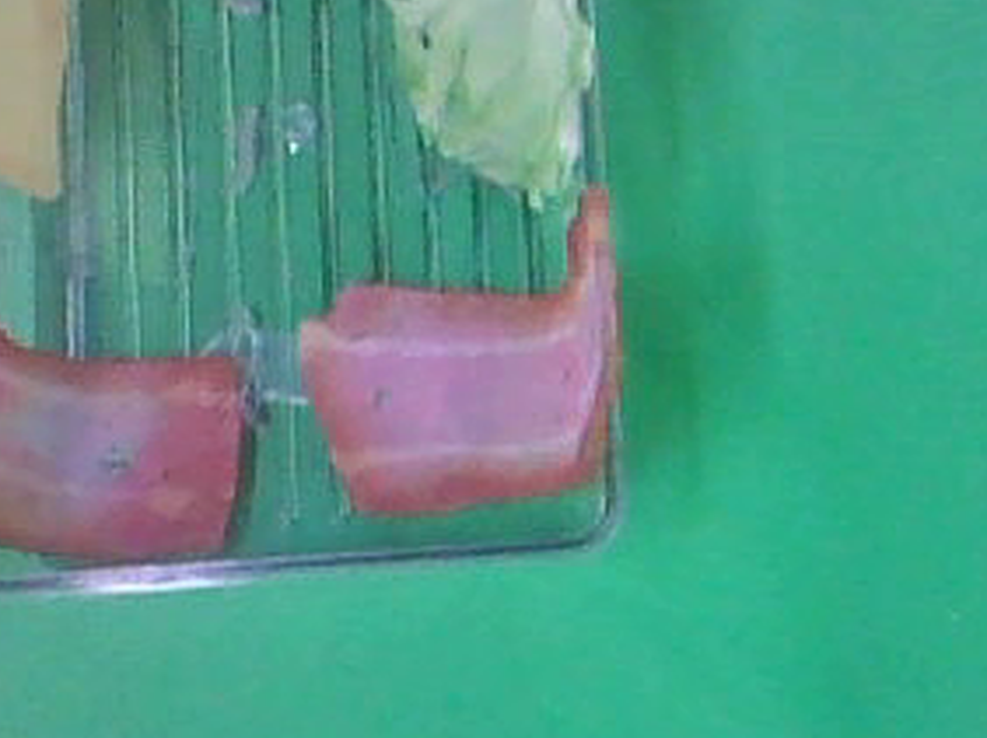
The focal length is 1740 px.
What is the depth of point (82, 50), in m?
0.39
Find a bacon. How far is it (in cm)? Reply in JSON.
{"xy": [467, 386], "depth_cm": 36.8}
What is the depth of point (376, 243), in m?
0.38
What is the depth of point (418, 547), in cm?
36.7
